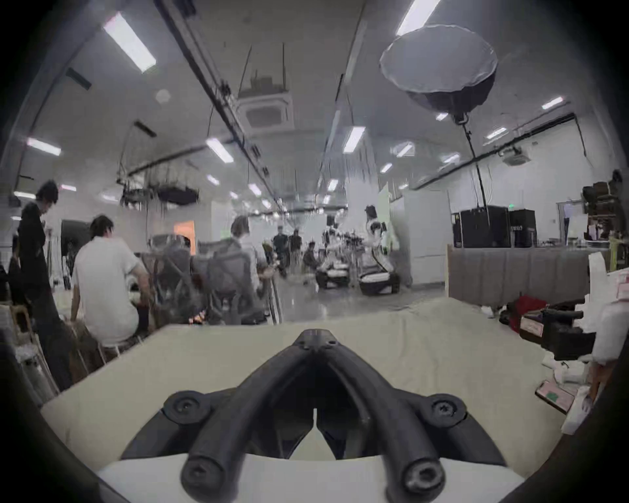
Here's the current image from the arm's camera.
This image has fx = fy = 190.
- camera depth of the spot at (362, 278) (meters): 3.1
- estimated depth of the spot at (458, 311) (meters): 0.8
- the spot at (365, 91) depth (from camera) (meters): 3.6
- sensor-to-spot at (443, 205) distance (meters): 2.9
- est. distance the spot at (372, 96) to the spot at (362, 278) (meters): 4.9
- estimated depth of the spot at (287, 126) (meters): 3.0
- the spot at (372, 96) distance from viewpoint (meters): 3.8
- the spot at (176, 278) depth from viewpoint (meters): 1.4
